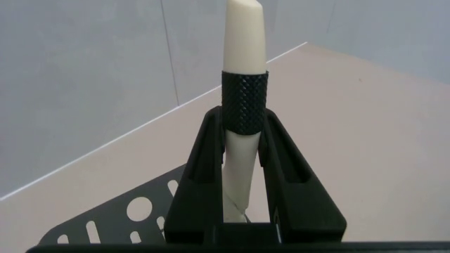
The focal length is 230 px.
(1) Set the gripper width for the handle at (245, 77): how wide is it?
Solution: About 2.0 centimetres
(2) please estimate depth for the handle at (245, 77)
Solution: About 10.0 centimetres
